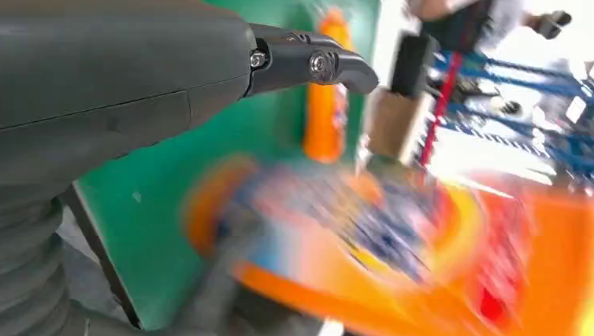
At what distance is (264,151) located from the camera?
0.515 metres

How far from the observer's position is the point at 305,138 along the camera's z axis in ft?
2.037

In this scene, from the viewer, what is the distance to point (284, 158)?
58.1 centimetres

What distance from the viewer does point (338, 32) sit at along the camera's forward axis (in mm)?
507

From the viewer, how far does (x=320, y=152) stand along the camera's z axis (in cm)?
61.2
